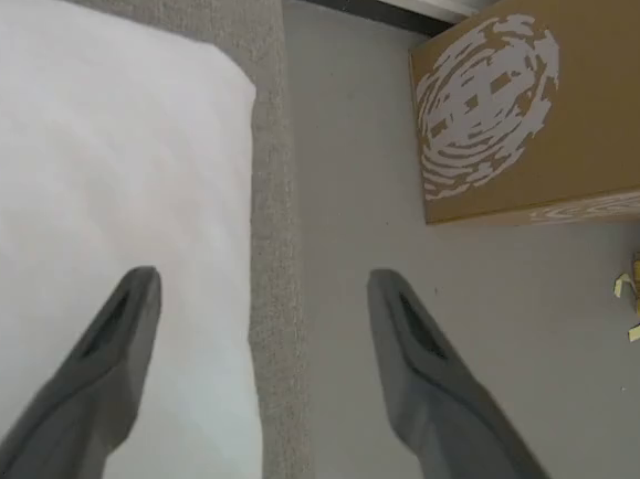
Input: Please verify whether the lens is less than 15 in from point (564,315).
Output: No
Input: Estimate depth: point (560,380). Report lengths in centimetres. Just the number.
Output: 78.2
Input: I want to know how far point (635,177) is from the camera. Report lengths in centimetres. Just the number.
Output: 51.0
